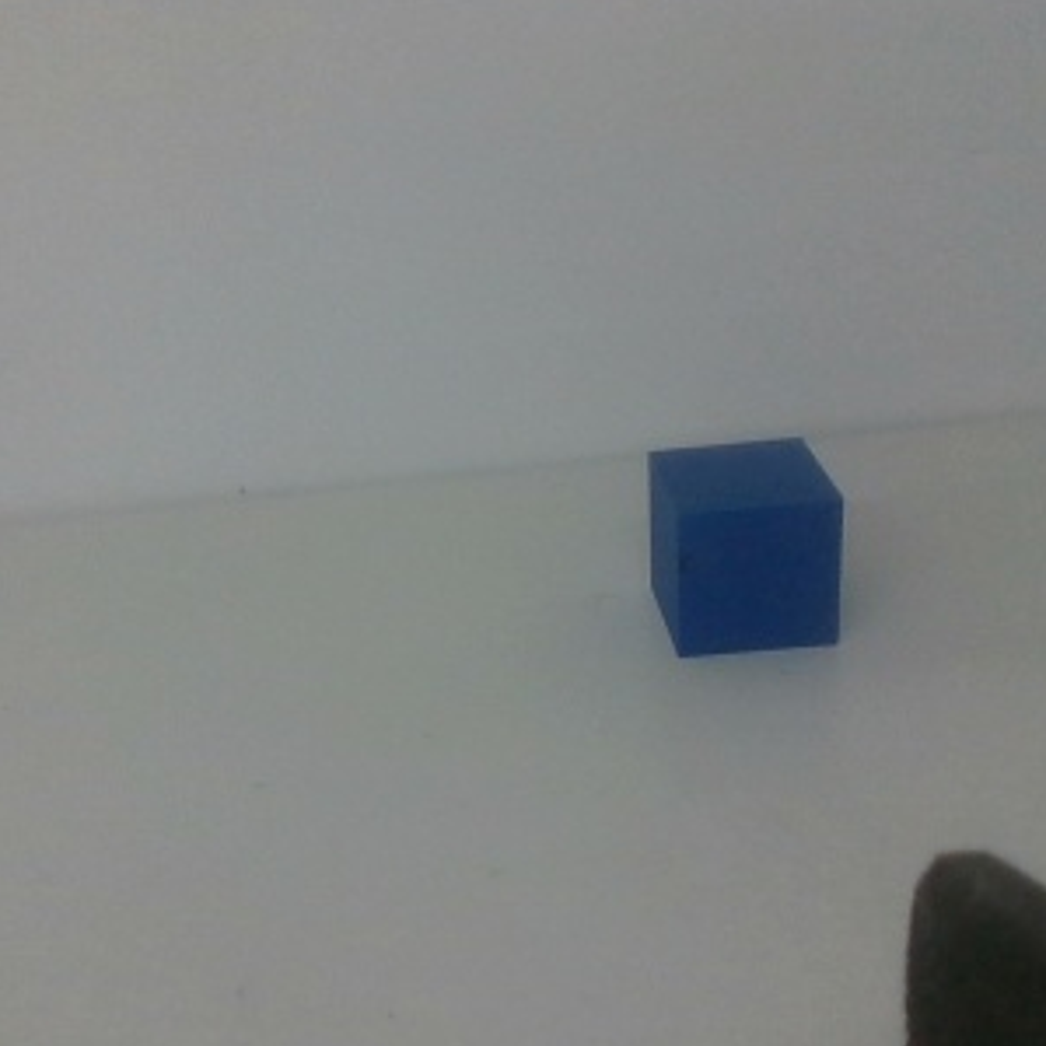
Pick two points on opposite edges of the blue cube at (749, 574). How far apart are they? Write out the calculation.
True size ≈ 6.6 cm
Opposite edges: (739, 447), (755, 649)
Size in pixels = sqrt((755 - 739)^2 + (649 - 447)^2) = 203 px
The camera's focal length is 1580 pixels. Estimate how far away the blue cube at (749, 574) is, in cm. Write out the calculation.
Depth = focal length * true size / size in pixels = 1580 * 6.6 / 203 = 51.4 cm
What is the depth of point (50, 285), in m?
0.598
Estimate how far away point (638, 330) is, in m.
0.617
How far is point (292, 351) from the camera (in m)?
0.614
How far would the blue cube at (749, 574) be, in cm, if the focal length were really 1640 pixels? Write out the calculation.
Depth = focal length * true size / size in pixels = 1640 * 6.6 / 203 = 53.3 cm
